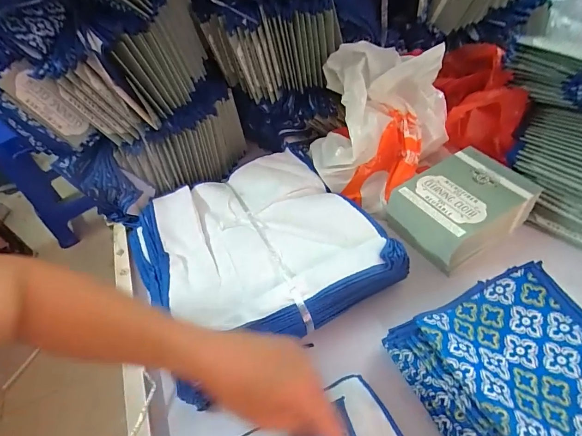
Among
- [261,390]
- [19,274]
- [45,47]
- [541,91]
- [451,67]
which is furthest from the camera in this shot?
[451,67]

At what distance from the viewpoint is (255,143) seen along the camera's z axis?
72.3 cm

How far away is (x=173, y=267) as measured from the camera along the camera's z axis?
0.476 m

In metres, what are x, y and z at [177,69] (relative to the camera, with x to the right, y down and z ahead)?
(-0.176, -0.229, 0.537)

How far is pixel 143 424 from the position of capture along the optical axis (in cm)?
39.2

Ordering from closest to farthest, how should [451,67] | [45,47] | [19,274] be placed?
[19,274] < [45,47] < [451,67]

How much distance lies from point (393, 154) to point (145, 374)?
0.451m

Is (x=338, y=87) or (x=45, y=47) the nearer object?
(x=45, y=47)

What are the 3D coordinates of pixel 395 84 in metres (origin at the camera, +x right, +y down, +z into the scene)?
(0.151, -0.192, 0.501)

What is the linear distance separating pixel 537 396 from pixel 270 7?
0.538 meters

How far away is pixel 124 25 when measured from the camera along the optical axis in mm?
458

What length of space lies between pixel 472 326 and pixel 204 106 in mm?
488

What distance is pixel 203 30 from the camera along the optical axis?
1.918ft

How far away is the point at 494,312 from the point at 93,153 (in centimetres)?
60.3

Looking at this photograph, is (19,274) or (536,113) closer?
(19,274)

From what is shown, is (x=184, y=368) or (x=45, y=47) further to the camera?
(x=45, y=47)

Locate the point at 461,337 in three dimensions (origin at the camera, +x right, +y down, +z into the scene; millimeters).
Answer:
(167, 118, 341)

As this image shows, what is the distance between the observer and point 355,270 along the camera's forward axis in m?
0.416

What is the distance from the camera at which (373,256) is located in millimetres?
426

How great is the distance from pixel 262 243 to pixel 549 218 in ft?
1.293

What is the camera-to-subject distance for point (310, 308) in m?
0.409

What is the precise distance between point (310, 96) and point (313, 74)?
0.043m

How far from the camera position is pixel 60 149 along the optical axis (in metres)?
0.538
